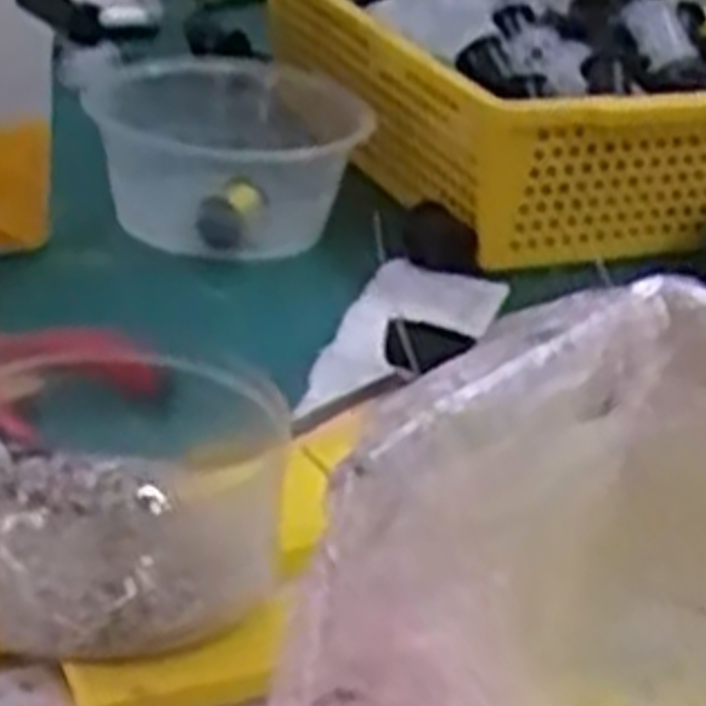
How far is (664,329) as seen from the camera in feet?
1.463

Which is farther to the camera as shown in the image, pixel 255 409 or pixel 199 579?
pixel 255 409

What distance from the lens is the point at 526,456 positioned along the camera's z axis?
400 mm

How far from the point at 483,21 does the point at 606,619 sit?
22.03 inches

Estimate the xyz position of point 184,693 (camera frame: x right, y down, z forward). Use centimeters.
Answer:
(-5.1, 10.3, 48.0)

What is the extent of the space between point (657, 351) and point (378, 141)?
43.6 cm

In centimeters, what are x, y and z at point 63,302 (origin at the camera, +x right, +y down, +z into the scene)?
(-14.5, -2.5, 80.0)

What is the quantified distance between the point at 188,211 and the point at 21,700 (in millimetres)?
477

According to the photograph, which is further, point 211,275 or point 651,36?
point 651,36

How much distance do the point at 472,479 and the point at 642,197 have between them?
0.544 metres

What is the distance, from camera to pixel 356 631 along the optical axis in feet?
1.172

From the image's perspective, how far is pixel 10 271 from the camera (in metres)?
0.834

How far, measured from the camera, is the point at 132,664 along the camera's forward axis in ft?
1.570

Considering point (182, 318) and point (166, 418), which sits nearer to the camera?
point (166, 418)

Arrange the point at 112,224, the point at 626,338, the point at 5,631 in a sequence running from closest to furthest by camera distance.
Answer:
the point at 626,338, the point at 5,631, the point at 112,224

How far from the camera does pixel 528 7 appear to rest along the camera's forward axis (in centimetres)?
98.2

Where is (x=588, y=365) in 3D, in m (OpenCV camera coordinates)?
(0.062, 0.003, 0.426)

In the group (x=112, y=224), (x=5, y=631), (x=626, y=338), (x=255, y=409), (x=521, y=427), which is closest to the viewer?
(x=521, y=427)

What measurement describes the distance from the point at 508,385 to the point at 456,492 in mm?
35

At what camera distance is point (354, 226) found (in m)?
0.887

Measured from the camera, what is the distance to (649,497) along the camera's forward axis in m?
0.469

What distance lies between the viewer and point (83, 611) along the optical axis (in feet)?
1.561

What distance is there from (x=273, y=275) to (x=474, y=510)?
0.476 m
